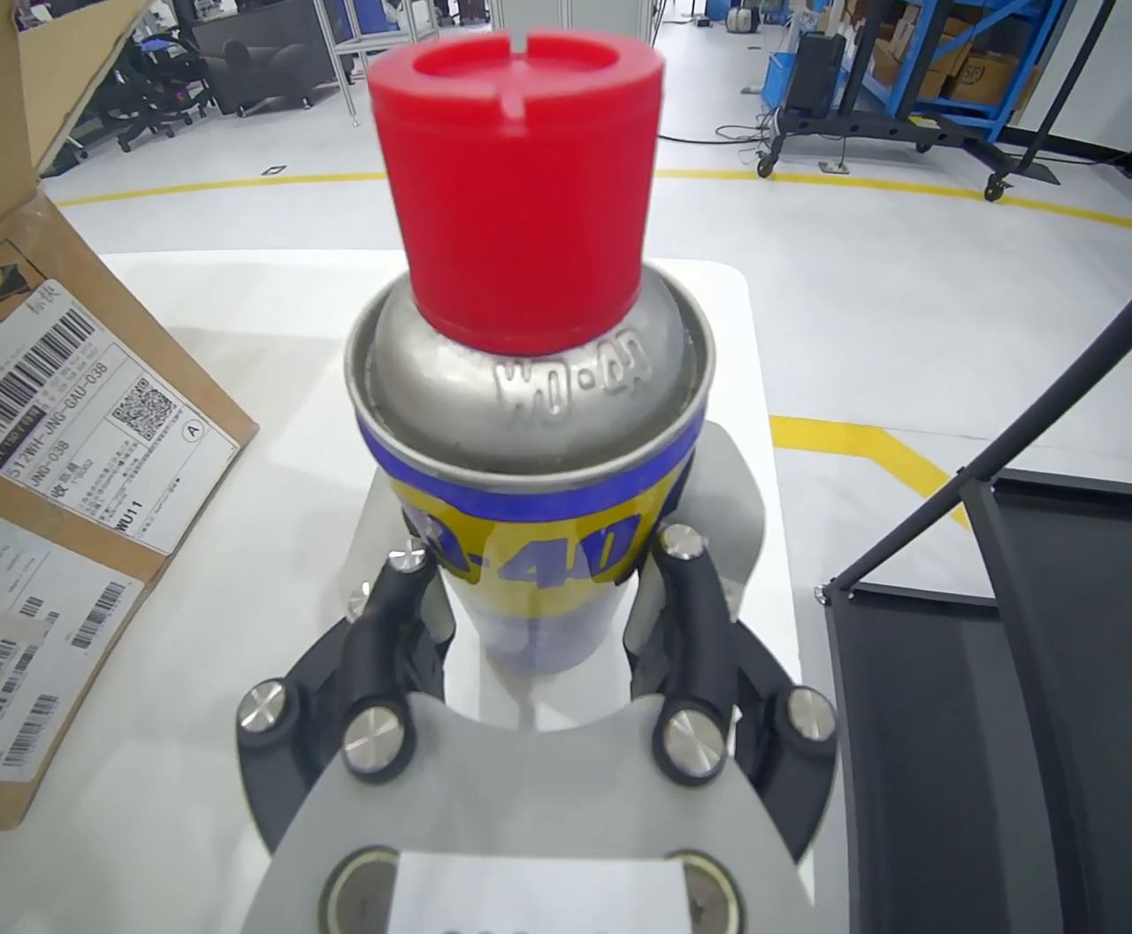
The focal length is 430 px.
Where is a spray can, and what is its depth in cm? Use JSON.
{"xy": [528, 380], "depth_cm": 6.0}
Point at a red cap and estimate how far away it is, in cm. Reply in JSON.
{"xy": [516, 160], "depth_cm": 4.3}
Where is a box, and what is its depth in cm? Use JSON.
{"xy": [119, 436], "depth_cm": 19.6}
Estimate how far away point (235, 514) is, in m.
0.243
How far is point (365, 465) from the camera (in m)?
0.251
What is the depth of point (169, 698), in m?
0.189
